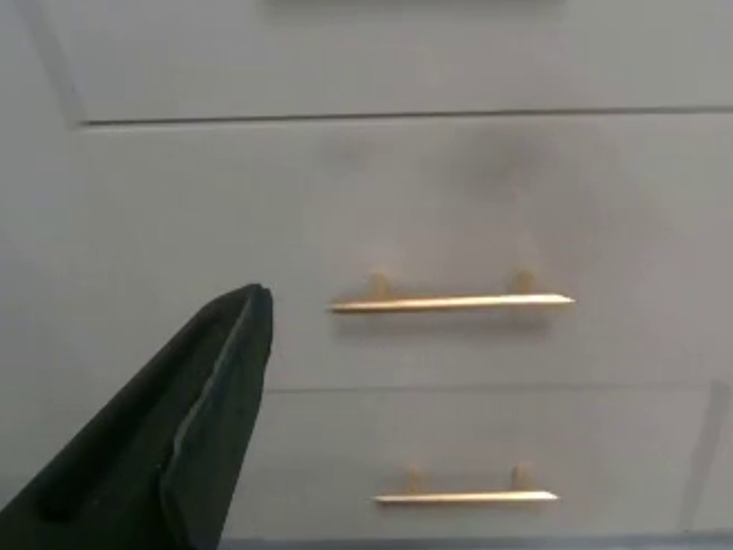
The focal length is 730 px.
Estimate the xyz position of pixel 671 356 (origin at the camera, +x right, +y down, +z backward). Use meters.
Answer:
(0.242, 0.064, -0.551)

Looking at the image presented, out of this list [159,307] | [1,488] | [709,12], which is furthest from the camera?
[1,488]

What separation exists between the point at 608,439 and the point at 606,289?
19.6 cm

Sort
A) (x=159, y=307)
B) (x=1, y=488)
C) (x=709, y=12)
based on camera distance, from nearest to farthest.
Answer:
(x=709, y=12) → (x=159, y=307) → (x=1, y=488)

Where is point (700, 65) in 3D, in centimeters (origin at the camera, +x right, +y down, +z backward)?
(18.5, -11.7, -38.9)

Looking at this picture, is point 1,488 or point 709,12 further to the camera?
point 1,488

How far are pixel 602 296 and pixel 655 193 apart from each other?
9.4 centimetres

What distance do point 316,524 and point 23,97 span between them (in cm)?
50.8

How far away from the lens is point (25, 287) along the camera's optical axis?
56.0 centimetres

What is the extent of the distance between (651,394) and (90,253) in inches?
17.29

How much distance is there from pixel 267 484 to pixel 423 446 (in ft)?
0.540

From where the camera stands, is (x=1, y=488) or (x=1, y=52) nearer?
(x=1, y=52)

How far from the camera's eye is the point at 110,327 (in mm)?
579

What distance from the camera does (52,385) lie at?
641mm

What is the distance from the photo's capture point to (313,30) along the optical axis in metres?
0.406

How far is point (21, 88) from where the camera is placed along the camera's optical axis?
17.65 inches

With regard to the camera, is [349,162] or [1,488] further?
[1,488]

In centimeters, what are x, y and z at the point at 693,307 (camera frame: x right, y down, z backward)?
(24.2, 2.3, -51.2)

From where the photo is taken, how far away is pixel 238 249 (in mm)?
512

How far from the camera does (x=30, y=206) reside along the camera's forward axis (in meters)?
0.507

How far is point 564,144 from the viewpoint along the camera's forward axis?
43.2cm

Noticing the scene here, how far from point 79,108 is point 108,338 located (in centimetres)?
19.8

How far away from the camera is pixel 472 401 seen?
1.988ft
